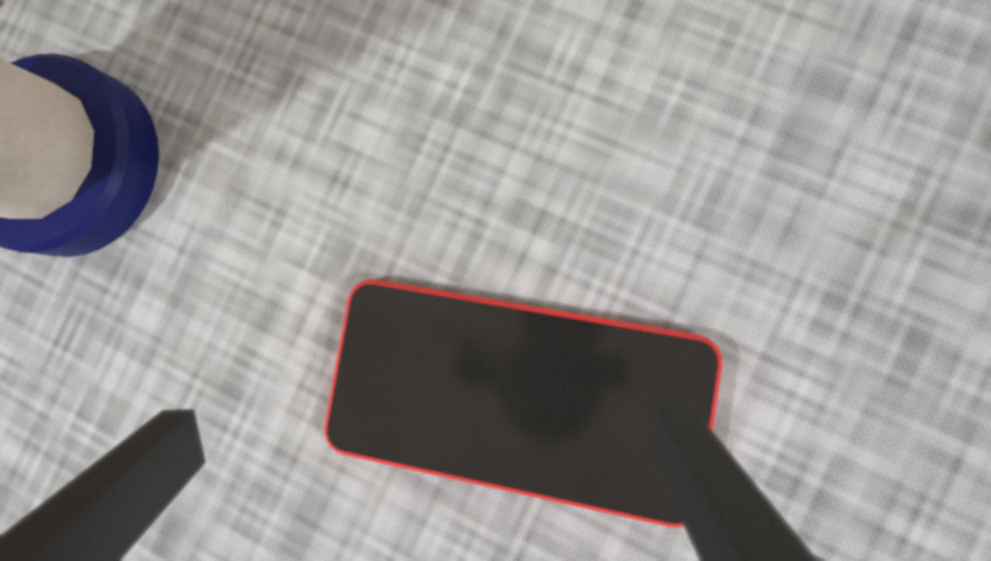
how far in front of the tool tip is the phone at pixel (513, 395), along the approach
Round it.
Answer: 11 cm.
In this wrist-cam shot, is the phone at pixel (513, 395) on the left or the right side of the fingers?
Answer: Right.
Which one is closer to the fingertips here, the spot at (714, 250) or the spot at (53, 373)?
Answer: The spot at (714, 250).
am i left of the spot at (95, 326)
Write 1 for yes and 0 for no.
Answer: 0
